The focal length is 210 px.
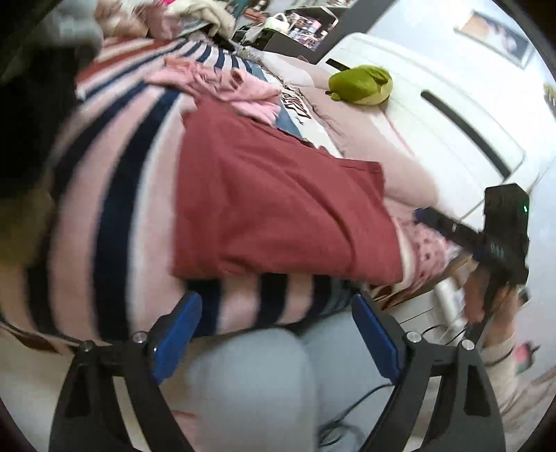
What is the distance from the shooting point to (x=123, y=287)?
0.366 ft

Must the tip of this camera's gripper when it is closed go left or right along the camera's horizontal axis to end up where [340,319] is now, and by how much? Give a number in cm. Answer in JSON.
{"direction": "right", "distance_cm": 8.2}

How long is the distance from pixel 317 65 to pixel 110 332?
176.2 centimetres

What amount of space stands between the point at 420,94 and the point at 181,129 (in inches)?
39.76

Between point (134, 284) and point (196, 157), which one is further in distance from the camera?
point (196, 157)

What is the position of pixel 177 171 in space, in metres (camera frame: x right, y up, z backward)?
(-0.094, 0.060, -0.179)

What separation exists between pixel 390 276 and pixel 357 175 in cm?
19.0

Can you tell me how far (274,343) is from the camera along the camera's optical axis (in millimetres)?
195

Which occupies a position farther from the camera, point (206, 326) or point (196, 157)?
point (196, 157)

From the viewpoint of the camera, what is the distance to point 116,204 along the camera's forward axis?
0.13 metres

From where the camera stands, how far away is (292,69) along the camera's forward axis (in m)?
0.82

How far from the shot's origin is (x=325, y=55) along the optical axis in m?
1.13

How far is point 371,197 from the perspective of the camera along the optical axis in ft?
1.18

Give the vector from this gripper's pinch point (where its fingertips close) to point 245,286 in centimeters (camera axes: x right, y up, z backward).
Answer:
(-2.6, -0.8, -4.1)

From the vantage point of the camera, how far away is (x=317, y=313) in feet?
0.74

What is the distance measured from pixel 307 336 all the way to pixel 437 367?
0.20 m

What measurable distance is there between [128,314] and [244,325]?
0.329 feet

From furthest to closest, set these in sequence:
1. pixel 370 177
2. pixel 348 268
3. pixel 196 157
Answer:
pixel 370 177 → pixel 348 268 → pixel 196 157

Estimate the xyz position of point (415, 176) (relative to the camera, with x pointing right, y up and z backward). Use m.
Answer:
(0.349, 0.146, -0.440)

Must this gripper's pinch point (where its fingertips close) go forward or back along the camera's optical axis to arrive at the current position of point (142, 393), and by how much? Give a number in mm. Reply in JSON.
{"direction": "back", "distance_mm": 89}

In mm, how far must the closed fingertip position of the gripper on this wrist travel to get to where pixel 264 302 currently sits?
56

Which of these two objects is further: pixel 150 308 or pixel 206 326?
pixel 206 326

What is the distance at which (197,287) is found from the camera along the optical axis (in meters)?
0.15

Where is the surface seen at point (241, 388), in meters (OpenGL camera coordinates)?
(-0.031, -0.135, -0.150)

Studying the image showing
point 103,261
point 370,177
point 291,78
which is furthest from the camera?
point 291,78

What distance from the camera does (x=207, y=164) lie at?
175mm

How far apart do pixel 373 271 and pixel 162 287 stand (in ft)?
0.73
